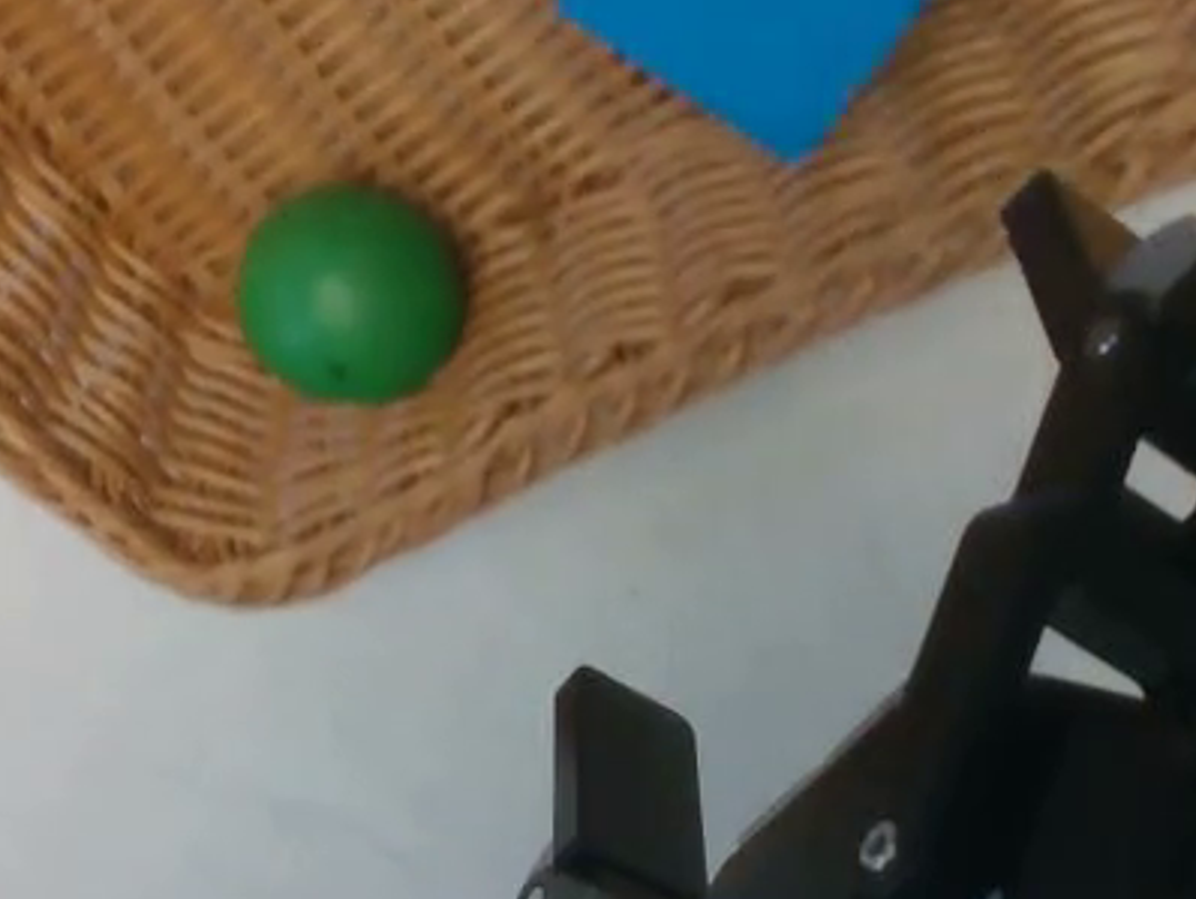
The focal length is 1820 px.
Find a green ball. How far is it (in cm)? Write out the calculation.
Location: (356, 293)
Opposite edges: (235, 293), (467, 293)
Apparent size = 467 - 235 = 232 px
True size: about 4.5 cm
Depth = focal length * true size / apparent size = 1820 * 4.5 / 232 = 35.3 cm
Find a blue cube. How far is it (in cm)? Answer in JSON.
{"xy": [758, 37], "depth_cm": 28.6}
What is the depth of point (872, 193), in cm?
32.3
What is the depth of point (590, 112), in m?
0.358
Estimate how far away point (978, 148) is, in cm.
31.3
